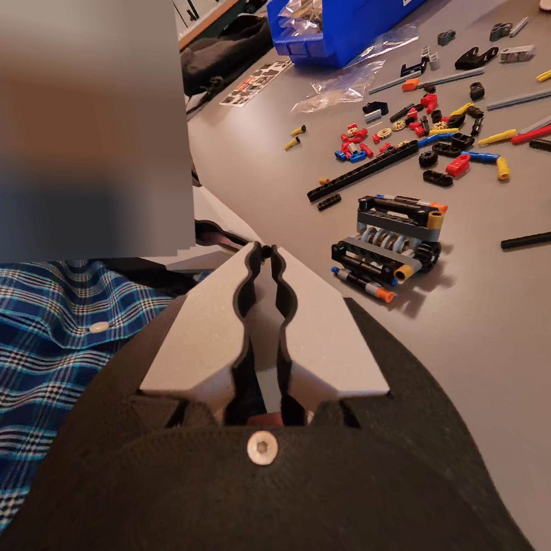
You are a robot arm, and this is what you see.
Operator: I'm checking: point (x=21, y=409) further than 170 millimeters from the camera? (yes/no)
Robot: no
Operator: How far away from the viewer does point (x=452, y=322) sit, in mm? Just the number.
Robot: 145
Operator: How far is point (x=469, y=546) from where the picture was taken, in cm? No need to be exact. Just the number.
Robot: 4
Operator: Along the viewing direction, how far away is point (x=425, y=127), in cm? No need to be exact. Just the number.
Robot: 23
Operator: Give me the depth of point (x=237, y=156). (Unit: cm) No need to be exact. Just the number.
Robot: 41
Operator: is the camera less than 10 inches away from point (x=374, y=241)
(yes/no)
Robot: yes
